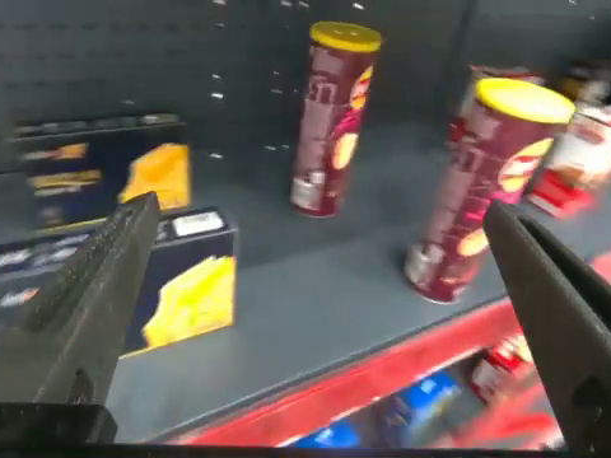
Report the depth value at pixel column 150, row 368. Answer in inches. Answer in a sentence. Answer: Pixel column 150, row 368 has a depth from the camera of 12.5 in.
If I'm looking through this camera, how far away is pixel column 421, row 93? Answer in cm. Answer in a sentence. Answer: Pixel column 421, row 93 lies at roughly 64.7 cm from the camera.
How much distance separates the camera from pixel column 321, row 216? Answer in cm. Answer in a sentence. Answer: The depth of pixel column 321, row 216 is 51.9 cm.
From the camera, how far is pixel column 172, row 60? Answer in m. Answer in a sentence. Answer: Pixel column 172, row 60 appears at a camera distance of 0.433 m.
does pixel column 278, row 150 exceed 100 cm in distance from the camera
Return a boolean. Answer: False
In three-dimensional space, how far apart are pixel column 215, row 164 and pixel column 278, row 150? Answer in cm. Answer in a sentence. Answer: The straight-line distance between pixel column 215, row 164 and pixel column 278, row 150 is 9.0 cm.
